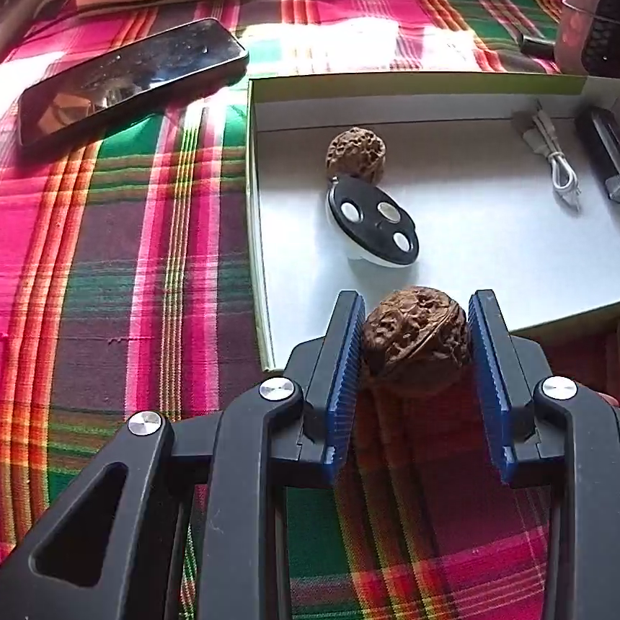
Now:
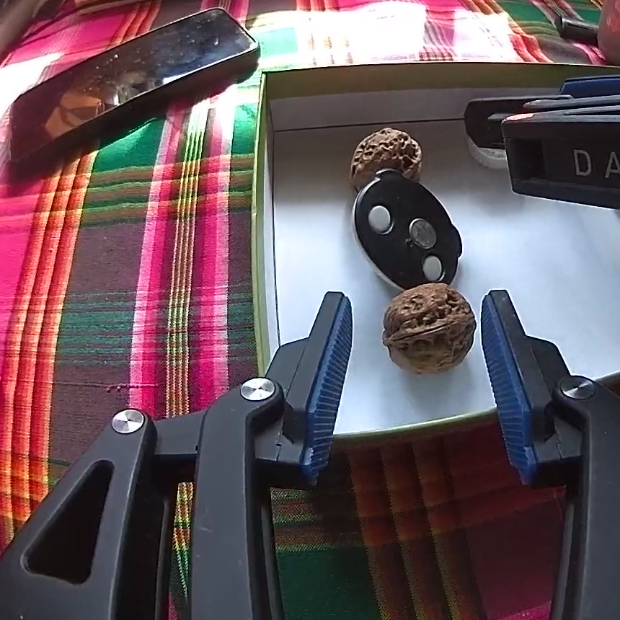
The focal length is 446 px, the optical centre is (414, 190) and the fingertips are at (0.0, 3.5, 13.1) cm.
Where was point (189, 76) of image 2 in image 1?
[186, 78]
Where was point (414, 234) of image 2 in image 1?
[381, 214]
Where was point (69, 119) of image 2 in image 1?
[61, 117]
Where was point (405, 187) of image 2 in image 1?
[372, 176]
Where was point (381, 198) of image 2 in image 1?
[351, 189]
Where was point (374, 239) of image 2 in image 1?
[347, 222]
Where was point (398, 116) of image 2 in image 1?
[369, 118]
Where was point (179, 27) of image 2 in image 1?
[176, 34]
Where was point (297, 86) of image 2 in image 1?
[281, 91]
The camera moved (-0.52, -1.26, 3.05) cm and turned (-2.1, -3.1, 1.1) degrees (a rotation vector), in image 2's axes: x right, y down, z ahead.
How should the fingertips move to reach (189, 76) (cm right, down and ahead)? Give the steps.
Same point in image 1: (186, 78)
Lens distortion: too large to triangulate
Estimated depth ~ 21.1 cm
Right of the camera ~ -12.0 cm
Down from the camera ~ -6.1 cm
Offset = (right, down, depth) - fingertips = (-12.0, -6.1, 21.1) - (0.0, 3.5, 13.1) = (-12.0, -9.6, 8.0) cm
Would closing now pinch that exact spot? no
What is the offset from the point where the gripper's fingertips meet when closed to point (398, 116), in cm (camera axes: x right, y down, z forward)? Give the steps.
Same point in image 1: (369, 118)
Lens distortion: small
Corrected for the turn = (369, 118) rotated by (2.1, 3.1, -1.1) degrees = (392, 102)
Shift in y = 102 - 116 = -14 px
Pixels from centre = 102 - 190 = -88 px
Depth = (focal length * move down - pixels from centre * move ahead) / shift = (446 * (-1.26) - (-88) * 3.05) / (-14) = (-561.96 - (-268.4)) / (-14) = -293.56 / (-14) = 21.0 cm
Right of the camera = (x - centre x) * depth / focal length = (398 - 414) * 21.0 / 446 = -0.8 cm
Down from the camera = (y - centre y) * depth / focal length = (116 - 190) * 21.0 / 446 = -3.5 cm
Offset = (right, down, depth) - fingertips = (-0.8, -3.5, 21.0) - (0.0, 3.5, 13.1) = (-0.8, -7.0, 7.9) cm
Would closing now pinch that exact spot? no
